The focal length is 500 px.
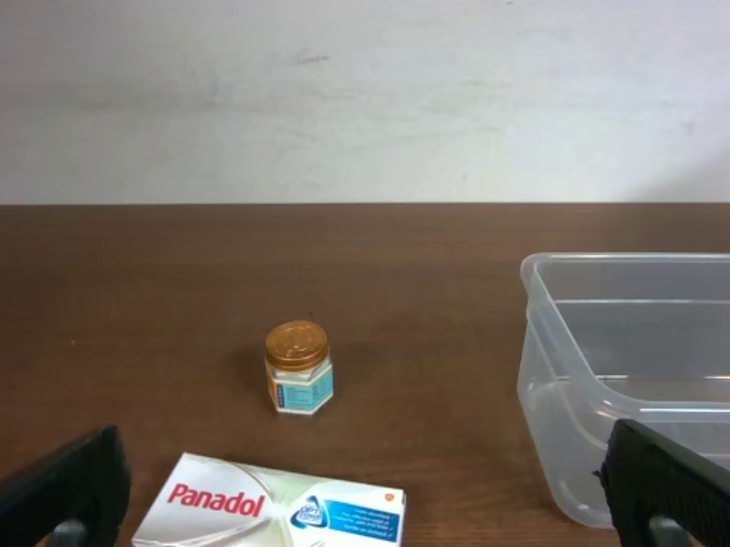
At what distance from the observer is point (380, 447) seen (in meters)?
0.302

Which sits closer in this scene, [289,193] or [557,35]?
[557,35]

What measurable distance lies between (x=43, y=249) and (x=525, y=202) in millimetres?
563

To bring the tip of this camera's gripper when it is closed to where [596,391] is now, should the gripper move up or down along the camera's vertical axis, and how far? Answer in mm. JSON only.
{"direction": "down", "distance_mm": 22}

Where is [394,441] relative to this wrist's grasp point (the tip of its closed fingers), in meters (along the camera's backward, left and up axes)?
(-0.211, -0.018, -0.070)

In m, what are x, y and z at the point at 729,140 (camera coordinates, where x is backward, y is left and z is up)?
(-0.598, -0.449, 0.164)

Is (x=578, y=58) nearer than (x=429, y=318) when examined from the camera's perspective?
No

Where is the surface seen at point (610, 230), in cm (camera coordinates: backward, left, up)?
(-56.5, -28.4, 5.0)

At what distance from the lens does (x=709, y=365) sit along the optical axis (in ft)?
1.173

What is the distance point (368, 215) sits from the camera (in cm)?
59.7

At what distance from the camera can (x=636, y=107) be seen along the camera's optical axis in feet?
1.892

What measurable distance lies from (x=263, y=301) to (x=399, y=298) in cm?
12.0

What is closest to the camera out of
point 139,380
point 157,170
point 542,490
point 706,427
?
point 706,427

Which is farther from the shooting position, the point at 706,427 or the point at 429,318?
the point at 429,318

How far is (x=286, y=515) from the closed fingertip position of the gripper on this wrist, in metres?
0.164

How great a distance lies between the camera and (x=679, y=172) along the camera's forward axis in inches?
24.33

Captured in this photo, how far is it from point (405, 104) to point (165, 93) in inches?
10.81

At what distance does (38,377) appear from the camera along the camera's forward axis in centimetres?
35.5

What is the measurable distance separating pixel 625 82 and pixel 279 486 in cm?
57.1

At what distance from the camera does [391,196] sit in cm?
62.9

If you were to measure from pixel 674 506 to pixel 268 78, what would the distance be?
0.567 metres

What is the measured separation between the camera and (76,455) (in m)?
0.080

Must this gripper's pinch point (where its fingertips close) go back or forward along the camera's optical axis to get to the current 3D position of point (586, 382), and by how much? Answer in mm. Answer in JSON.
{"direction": "forward", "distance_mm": 142}

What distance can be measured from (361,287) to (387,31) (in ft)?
0.945

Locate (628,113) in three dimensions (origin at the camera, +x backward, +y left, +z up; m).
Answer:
(-0.581, -0.314, 0.191)

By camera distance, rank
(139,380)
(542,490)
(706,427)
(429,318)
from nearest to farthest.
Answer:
(706,427) → (542,490) → (139,380) → (429,318)

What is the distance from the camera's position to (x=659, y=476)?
0.253ft
